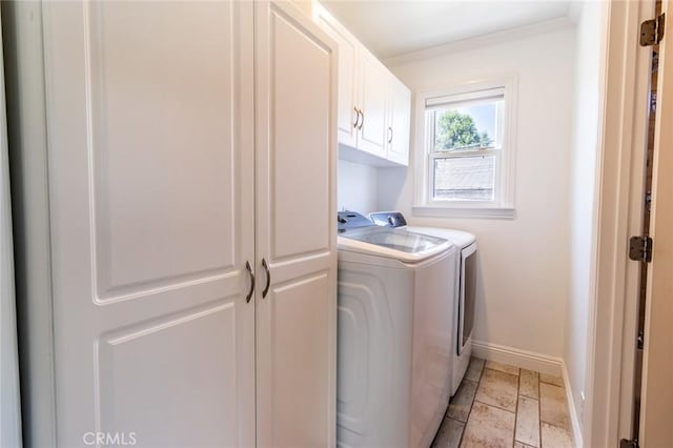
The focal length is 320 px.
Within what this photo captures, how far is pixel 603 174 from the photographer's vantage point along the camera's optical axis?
1.21 m

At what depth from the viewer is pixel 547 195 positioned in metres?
2.23

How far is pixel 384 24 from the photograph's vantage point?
2199 mm

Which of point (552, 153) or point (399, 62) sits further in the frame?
point (399, 62)

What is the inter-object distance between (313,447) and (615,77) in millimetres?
1837

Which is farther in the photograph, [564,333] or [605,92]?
[564,333]

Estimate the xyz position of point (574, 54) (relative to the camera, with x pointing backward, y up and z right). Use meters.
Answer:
(-2.10, 1.13, 1.58)

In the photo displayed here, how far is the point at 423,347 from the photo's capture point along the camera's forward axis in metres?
1.34

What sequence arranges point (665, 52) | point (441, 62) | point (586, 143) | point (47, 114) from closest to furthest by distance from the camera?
point (47, 114) < point (665, 52) < point (586, 143) < point (441, 62)

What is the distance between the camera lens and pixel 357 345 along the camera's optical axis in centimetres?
138

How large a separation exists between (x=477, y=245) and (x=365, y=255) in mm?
1510

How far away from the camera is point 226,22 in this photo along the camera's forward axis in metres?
0.87

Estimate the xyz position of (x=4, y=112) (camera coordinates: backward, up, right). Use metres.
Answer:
(-0.57, 0.20, -0.60)

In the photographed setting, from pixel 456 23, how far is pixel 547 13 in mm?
556

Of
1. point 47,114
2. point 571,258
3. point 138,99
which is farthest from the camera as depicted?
point 571,258

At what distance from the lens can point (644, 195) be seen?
1.17 meters

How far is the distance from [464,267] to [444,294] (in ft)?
1.60

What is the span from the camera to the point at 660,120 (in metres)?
1.10

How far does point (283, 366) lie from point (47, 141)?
907 mm

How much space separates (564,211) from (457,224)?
0.71m

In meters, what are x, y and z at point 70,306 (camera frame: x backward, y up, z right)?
(-0.61, -0.16, -0.51)

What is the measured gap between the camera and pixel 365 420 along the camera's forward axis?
4.50ft

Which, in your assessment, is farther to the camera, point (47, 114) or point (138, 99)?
point (138, 99)
